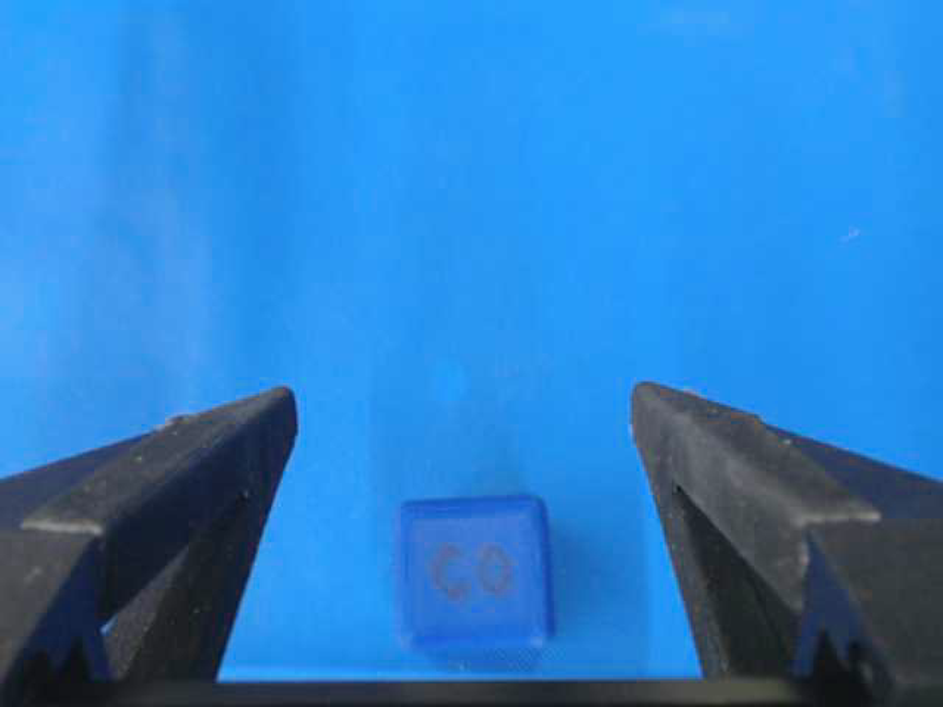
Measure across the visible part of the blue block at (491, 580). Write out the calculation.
Real size ≈ 3.4 cm
Endpoints: (400, 584), (550, 578)
Apparent size = √((550 − 400)² + (584 − 578)²) = 150 px
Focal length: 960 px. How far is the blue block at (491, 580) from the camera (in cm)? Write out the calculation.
Distance = focal length × real size / apparent size = 960 × 3.4 / 150 = 21.8 cm
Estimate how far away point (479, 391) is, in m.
0.299
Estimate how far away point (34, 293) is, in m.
0.311
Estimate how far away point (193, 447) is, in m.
0.119
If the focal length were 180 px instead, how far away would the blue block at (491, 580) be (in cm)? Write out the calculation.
Distance = focal length × real size / apparent size = 180 × 3.4 / 150 = 4.1 cm
